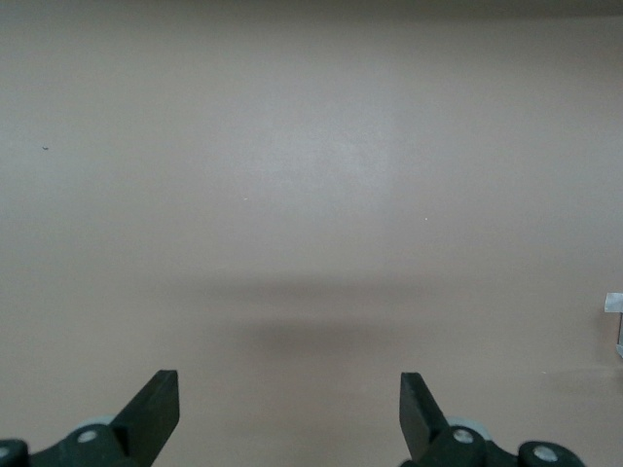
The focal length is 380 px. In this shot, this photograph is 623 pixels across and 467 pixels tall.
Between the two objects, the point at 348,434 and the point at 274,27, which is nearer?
the point at 274,27

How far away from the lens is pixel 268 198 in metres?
0.571

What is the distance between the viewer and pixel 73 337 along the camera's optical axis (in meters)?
0.591

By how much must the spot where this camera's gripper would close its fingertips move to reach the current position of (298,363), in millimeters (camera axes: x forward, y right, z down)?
(427, -15, 135)

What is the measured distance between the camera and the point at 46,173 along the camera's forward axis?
57.0 centimetres

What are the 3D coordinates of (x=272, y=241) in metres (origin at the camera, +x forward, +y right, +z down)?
(0.576, -0.065, 0.006)

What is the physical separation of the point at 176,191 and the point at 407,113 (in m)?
0.366

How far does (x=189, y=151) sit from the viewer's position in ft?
1.857

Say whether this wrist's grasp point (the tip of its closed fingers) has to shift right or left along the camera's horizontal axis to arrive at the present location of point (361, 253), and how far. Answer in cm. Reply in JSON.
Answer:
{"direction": "right", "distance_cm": 8.2}

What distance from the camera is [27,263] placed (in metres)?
0.582

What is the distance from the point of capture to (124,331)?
590 millimetres

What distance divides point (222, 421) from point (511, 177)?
59.0 centimetres

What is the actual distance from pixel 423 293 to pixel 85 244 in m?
0.528

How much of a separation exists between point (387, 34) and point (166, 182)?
395 millimetres

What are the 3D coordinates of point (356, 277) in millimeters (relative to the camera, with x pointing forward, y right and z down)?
(580, 65, 61)

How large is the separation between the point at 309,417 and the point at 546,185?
51.4cm

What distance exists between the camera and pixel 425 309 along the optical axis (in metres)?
0.583

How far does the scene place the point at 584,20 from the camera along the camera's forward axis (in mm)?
546

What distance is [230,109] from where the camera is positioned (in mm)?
561

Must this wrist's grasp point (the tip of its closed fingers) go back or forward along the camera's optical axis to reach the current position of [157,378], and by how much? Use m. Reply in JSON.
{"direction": "back", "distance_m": 0.023}

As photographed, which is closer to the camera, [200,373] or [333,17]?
[333,17]

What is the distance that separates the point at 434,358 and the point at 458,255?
166mm

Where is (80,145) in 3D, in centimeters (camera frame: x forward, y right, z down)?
(56.7, -35.5, -14.0)

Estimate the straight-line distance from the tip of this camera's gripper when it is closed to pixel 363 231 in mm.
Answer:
425

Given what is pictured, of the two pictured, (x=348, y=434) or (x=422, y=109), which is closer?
(x=422, y=109)
